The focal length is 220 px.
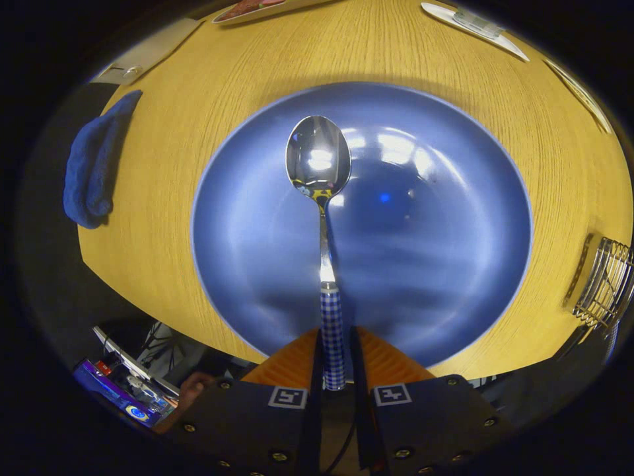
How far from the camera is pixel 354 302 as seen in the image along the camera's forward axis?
5.27 inches

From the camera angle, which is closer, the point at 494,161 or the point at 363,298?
the point at 494,161

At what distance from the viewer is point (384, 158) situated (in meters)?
0.112

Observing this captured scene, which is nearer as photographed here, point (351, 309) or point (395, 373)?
point (395, 373)

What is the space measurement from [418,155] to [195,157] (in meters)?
0.162

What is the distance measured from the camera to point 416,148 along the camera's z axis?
105 millimetres

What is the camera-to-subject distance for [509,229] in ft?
0.290

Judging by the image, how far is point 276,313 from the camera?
0.462 feet

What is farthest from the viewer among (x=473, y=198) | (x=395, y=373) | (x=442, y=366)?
(x=442, y=366)

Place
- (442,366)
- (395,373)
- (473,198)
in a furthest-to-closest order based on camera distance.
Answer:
1. (442,366)
2. (473,198)
3. (395,373)

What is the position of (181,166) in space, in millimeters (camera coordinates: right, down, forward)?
(-116, -70, 149)

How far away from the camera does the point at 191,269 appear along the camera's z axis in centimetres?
17.1

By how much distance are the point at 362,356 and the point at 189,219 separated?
16.9 centimetres

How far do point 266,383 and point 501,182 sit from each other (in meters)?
0.163

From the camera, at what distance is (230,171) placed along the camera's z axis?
0.115 metres

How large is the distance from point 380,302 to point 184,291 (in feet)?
0.594

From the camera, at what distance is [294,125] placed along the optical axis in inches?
4.21

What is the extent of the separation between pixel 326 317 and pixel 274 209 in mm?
79

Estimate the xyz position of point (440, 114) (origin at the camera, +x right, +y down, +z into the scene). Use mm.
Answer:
(62, -75, 81)

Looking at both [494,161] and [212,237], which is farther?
[212,237]

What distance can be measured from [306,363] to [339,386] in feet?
0.162

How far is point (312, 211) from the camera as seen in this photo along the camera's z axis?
0.127 m

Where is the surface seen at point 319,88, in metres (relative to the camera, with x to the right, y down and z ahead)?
(-0.001, -0.089, 0.086)
